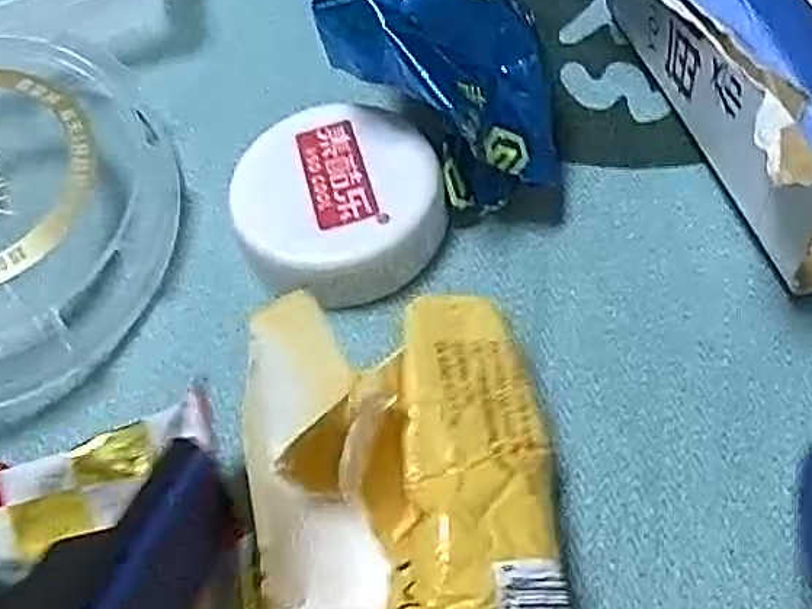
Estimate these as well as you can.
In the real world, how wide is the white round cap at 339,205? Use cm. Tell me briefly.

Close to 4 centimetres.

Tell me how far into the scene the white round cap at 339,205 sits, measured from the camera. Use cm. Tell me briefly.

15 centimetres or so.

What is the depth value of the blue foil wrapper at 420,7? Use cm. Tell me briefly.

Maybe 14 centimetres.

